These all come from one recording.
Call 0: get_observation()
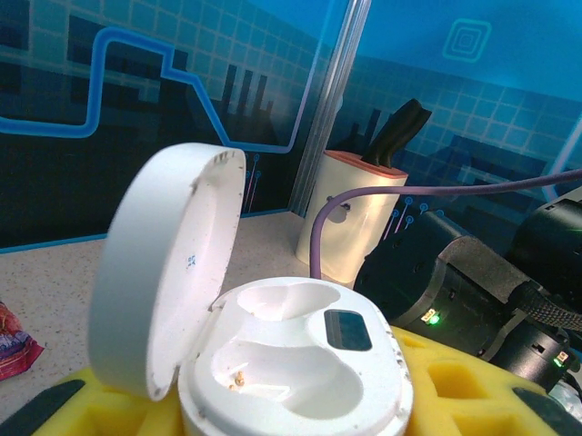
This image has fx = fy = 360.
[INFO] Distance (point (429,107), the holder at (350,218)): 14.1in
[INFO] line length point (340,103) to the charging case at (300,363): 34.6in
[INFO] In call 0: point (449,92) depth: 28.8in
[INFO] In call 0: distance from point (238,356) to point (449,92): 31.6in
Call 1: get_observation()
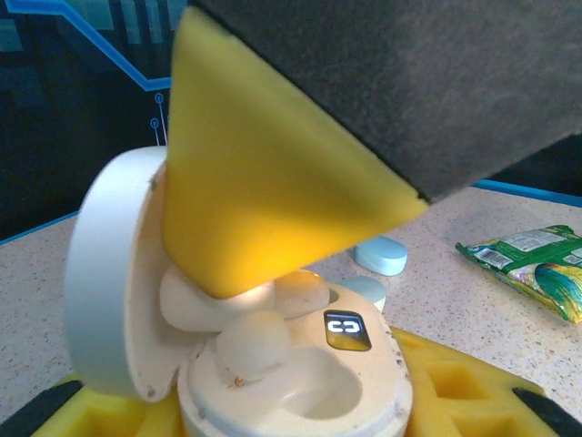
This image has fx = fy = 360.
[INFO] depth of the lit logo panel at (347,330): 3.0in
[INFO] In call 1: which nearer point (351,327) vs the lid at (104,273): the lid at (104,273)
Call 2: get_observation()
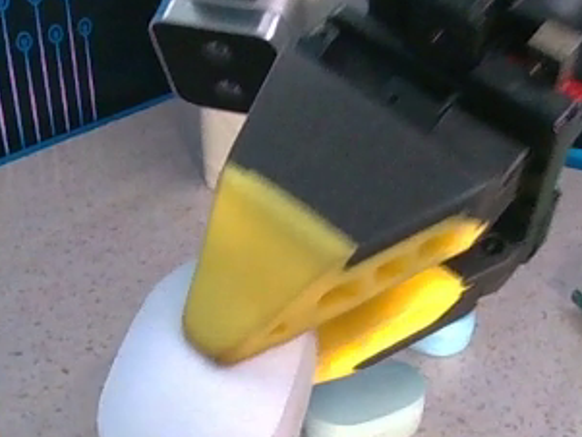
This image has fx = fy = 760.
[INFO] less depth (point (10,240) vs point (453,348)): point (453,348)
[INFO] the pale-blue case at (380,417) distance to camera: 13.0in
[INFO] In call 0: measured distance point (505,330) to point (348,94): 30.6in
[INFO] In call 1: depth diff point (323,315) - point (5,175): -14.3in
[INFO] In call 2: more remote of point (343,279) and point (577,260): point (577,260)
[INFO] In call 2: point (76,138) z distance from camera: 27.7in
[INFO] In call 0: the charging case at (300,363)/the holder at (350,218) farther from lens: the holder
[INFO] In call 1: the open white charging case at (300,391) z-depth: 2.5in
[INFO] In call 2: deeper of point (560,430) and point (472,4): point (560,430)
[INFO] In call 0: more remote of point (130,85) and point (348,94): point (348,94)
